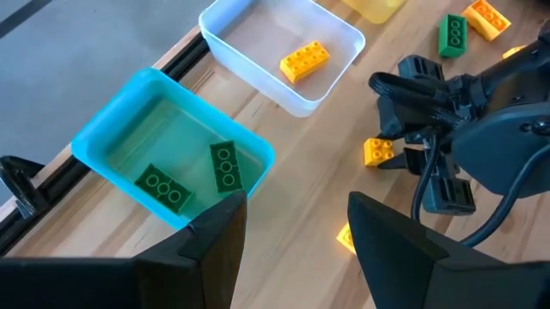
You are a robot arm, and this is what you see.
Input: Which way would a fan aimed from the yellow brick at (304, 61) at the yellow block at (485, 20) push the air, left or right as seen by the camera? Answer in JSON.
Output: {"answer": "right"}
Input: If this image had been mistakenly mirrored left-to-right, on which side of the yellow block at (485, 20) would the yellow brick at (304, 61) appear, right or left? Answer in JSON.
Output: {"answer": "right"}
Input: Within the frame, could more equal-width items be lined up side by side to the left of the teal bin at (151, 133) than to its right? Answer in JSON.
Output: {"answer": "no"}
